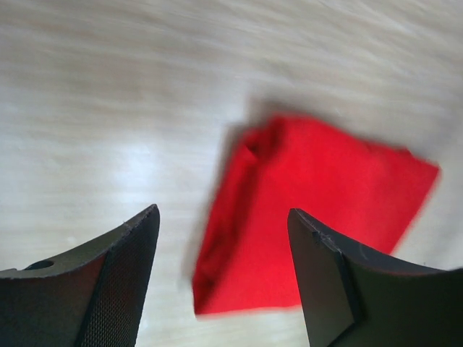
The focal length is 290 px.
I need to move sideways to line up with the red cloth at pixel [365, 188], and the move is 5.3 inches to the right.
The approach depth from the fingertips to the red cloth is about 3.3 inches.
